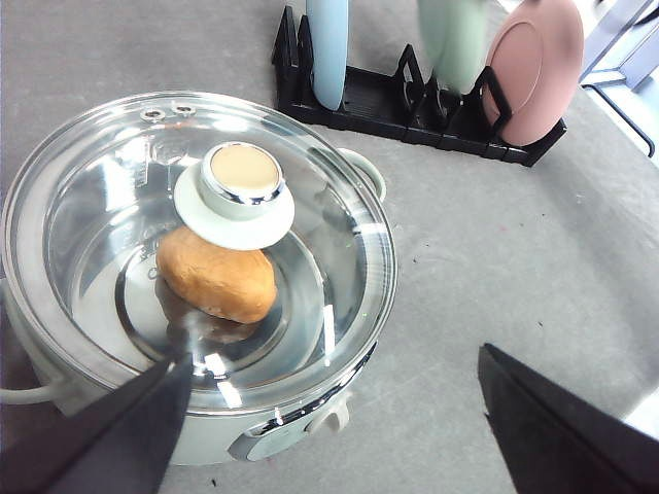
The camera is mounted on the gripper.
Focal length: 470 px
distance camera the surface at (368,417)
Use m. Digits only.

0.419

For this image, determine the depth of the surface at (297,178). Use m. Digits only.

0.394

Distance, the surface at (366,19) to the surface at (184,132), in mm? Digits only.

566

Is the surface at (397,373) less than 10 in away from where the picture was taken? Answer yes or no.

No.

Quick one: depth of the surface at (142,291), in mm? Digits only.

367

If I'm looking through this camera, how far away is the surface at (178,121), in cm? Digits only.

35.0

